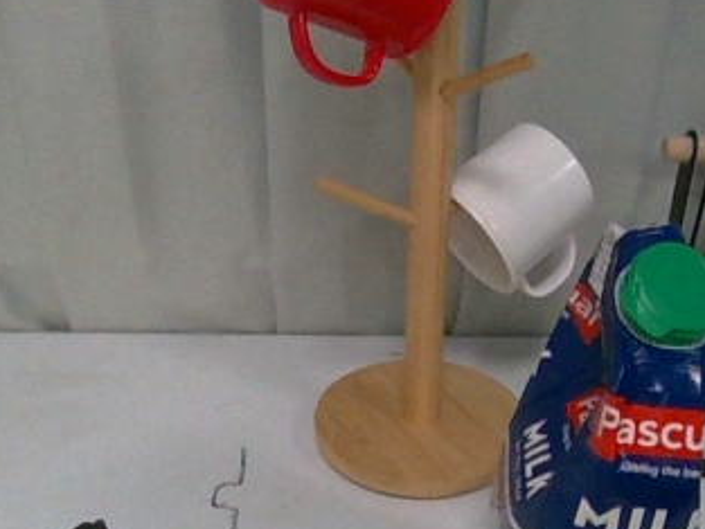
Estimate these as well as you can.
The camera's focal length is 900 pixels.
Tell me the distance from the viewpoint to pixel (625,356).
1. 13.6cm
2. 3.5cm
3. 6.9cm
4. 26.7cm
4
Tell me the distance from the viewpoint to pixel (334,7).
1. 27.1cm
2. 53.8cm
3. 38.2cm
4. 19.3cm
3
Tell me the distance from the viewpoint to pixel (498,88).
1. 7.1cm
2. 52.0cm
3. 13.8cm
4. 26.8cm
2
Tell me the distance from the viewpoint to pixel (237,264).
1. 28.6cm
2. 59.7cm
2
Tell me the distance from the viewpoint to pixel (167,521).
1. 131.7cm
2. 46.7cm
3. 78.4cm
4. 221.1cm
2
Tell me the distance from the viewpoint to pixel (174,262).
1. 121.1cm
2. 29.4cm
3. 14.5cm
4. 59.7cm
4
